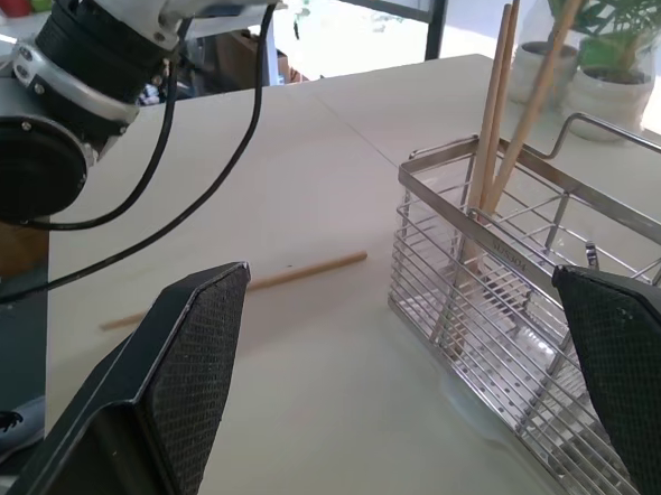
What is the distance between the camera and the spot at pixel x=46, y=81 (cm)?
About 23 cm from the camera.
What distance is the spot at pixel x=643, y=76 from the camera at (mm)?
Maybe 602 mm.
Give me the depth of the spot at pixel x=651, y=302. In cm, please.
Roughly 7 cm from the viewpoint.
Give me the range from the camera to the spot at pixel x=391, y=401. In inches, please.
I'd say 12 in.
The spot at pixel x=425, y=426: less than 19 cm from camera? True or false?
False.
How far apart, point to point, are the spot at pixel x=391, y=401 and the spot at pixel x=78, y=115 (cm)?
Around 26 cm, point to point.
